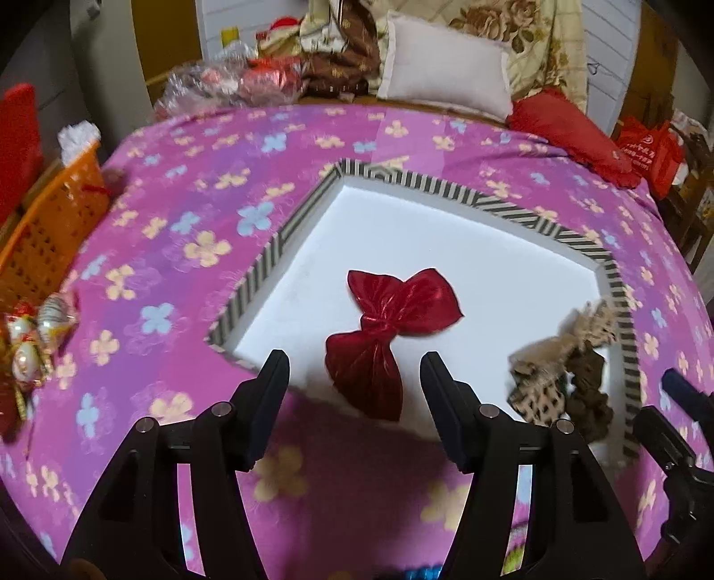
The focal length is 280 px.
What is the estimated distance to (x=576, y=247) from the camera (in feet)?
0.736

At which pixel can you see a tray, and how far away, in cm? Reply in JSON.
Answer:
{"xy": [285, 232], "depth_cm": 20.9}

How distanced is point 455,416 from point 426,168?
30.6 centimetres

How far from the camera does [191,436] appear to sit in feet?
0.217

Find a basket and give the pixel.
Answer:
[39, 232]

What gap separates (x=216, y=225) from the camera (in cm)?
24.5

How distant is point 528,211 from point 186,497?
0.378 m

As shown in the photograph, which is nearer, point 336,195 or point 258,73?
point 336,195

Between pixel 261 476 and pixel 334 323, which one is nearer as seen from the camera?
pixel 261 476

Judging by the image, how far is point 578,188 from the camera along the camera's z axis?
352 mm

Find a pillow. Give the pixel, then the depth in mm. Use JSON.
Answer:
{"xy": [446, 76], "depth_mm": 552}

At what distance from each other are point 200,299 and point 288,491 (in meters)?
0.167

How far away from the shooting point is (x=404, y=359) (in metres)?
0.183

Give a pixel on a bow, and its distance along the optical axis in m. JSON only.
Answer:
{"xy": [392, 321], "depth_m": 0.176}

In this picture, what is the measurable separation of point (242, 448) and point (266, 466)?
4.07 inches

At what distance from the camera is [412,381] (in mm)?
174

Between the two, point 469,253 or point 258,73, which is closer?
point 469,253

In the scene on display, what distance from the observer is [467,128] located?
42.2 centimetres

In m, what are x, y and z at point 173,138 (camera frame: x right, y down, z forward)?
(-0.377, -0.323, 0.420)

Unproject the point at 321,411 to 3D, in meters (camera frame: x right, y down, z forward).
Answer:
(-0.020, 0.076, 0.163)

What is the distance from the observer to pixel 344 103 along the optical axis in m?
0.605

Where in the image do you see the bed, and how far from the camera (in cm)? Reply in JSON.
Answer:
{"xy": [187, 210], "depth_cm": 28.3}
